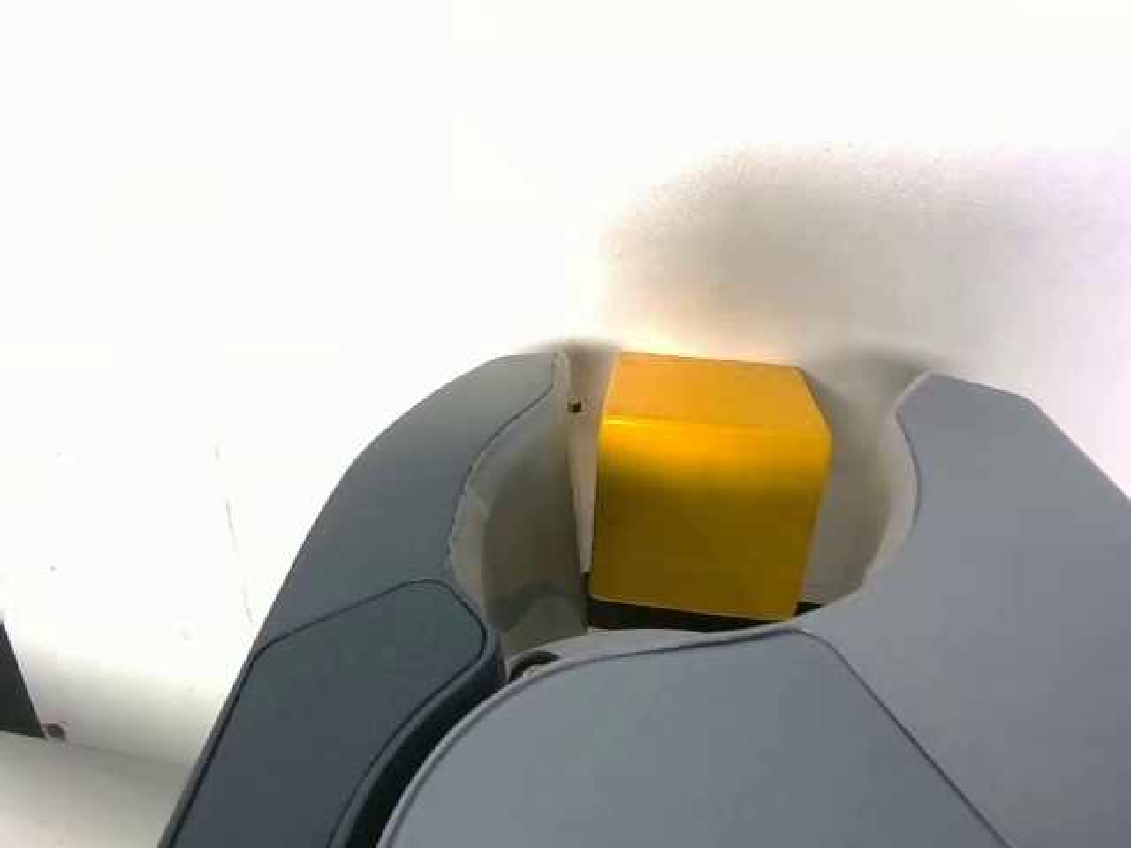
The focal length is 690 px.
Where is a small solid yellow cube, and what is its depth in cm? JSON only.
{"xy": [709, 484], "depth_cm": 11.8}
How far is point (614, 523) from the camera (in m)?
0.123
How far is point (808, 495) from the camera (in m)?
0.116
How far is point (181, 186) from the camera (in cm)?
15.8
